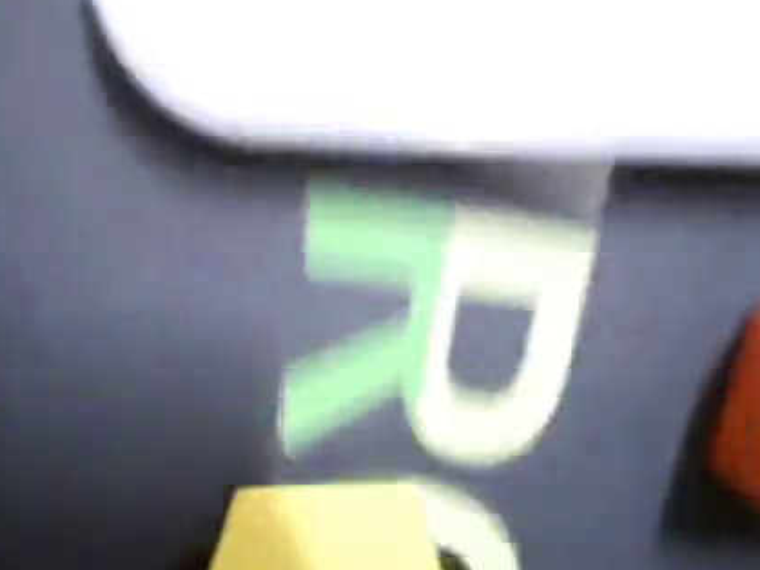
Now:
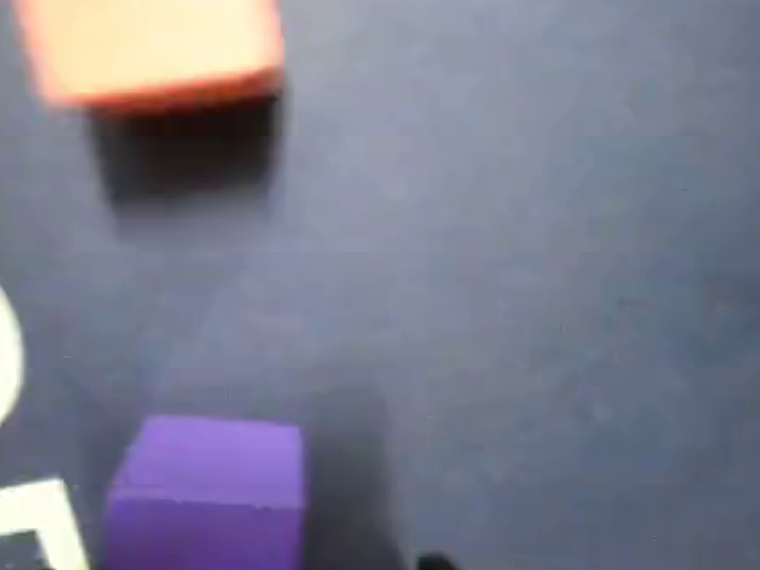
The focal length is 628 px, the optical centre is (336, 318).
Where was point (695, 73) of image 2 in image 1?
out of view
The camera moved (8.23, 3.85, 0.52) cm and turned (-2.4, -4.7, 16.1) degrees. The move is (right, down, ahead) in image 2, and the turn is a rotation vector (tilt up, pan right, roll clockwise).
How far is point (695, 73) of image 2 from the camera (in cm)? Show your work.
Same point in image 1: out of view, so can't triangulate
Depth ≈ 9.5 cm
